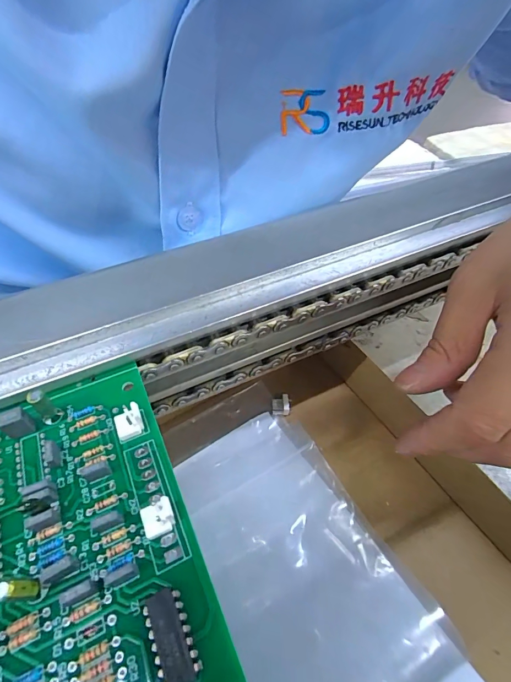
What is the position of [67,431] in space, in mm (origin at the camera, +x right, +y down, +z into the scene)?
(-61, 29, 118)

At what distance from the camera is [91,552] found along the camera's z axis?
0.10m

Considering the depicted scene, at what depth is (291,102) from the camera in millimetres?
160

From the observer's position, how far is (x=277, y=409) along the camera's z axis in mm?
229

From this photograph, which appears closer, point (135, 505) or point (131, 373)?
point (135, 505)

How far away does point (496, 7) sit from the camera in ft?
0.48

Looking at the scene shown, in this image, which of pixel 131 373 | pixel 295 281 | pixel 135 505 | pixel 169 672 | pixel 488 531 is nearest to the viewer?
pixel 169 672

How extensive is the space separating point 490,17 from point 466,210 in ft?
0.24

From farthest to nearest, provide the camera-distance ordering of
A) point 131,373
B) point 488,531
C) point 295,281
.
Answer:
point 488,531
point 295,281
point 131,373

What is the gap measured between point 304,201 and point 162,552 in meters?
0.16

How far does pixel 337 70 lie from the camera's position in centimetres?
15.7

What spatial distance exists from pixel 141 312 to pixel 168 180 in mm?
60

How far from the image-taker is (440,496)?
20.0cm

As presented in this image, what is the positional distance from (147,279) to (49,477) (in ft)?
0.25

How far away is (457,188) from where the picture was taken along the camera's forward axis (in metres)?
0.19

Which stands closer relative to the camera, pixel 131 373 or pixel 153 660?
pixel 153 660

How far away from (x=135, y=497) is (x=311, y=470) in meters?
0.12

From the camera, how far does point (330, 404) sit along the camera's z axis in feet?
0.76

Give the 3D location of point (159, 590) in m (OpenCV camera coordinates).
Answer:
(-0.024, 0.062, 0.090)

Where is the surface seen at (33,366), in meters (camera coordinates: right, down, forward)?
(-0.077, 0.009, 0.126)

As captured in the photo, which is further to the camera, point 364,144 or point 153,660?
point 364,144

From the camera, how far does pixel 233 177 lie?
16.7 cm

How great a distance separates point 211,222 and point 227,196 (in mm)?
14
